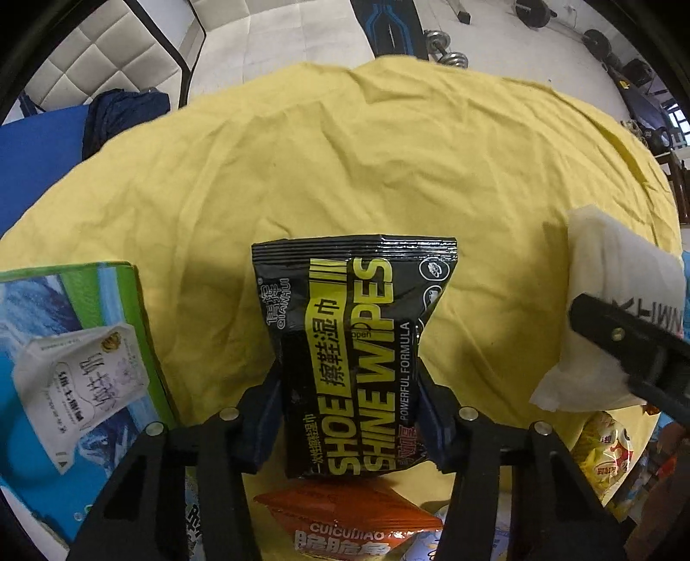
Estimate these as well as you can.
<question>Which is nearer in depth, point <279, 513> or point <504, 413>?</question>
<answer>point <279, 513></answer>
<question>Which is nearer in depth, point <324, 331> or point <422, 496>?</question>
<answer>point <324, 331></answer>
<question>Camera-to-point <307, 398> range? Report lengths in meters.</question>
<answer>0.090 m</answer>
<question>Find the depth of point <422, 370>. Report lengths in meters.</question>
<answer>0.096 m</answer>
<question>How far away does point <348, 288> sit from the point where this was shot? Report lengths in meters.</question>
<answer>0.087 m</answer>
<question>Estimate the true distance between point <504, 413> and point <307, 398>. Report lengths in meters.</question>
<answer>0.099 m</answer>
